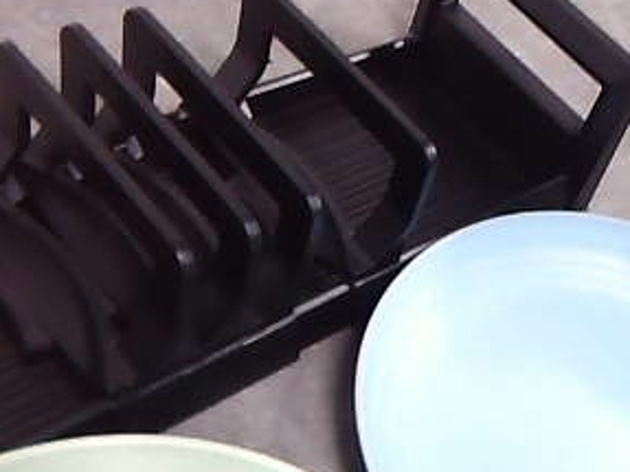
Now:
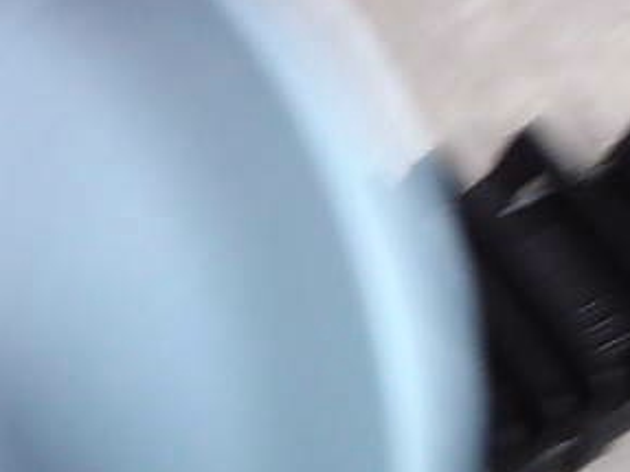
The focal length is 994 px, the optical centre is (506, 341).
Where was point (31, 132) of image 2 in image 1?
out of view
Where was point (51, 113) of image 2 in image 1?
out of view
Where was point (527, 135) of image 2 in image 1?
out of view
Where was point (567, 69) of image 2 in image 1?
out of view
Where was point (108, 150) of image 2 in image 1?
out of view
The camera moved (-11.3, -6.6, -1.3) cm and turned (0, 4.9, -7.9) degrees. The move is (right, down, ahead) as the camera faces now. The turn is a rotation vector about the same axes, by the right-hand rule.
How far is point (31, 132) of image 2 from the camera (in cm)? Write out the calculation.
Same point in image 1: out of view, so can't triangulate
Depth ≈ 23.2 cm
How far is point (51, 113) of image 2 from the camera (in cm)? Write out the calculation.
Same point in image 1: out of view, so can't triangulate
Depth ≈ 22.7 cm
